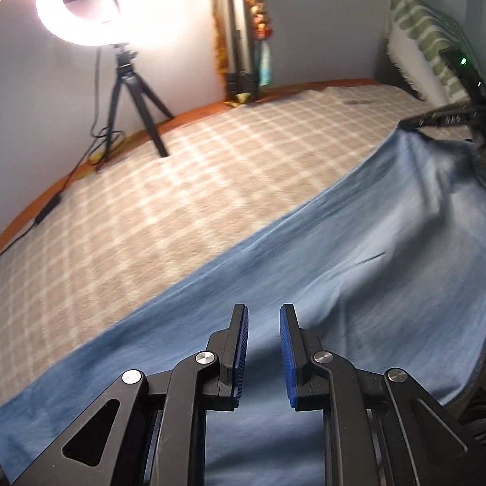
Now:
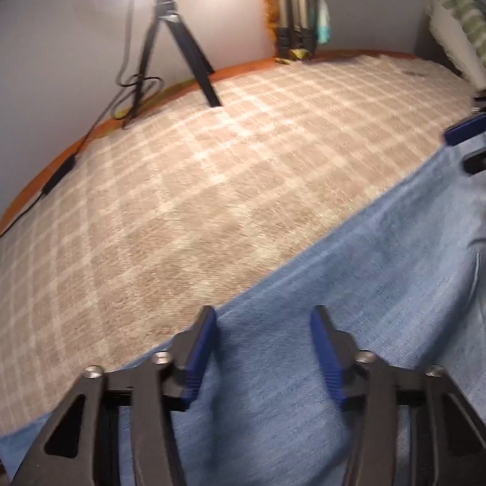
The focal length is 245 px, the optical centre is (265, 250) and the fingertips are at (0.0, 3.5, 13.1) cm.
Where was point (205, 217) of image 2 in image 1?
[140, 249]
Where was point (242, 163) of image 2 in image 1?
[169, 208]
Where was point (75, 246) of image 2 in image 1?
[59, 265]
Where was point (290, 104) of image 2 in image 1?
[219, 152]
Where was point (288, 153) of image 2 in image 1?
[203, 198]
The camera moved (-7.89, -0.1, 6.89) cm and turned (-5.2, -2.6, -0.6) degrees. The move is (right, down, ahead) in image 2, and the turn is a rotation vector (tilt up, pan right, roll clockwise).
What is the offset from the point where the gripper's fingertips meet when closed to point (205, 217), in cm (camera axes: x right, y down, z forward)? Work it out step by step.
In image 1: (140, 249)
Lens distortion: too large to triangulate
Depth by eye ≈ 17.4 cm
Right of the camera = (x - centre x) · depth / focal length = (205 - 265) · 17.4 / 245 = -4.3 cm
Down from the camera = (y - centre y) · depth / focal length = (217 - 250) · 17.4 / 245 = -2.3 cm
Offset = (right, down, depth) - fingertips = (-4.3, -2.3, 17.4) - (0.0, 3.5, 13.1) = (-4.3, -5.8, 4.3) cm
Between the fingers? no
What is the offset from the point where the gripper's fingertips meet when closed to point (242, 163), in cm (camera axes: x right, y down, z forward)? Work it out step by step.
In image 1: (169, 208)
Lens distortion: too large to triangulate
Depth by eye ≈ 20.0 cm
Right of the camera ≈ -2.0 cm
Down from the camera ≈ -7.5 cm
Offset = (right, down, depth) - fingertips = (-2.0, -7.5, 20.0) - (0.0, 3.5, 13.1) = (-2.0, -11.0, 6.9) cm
Between the fingers? no
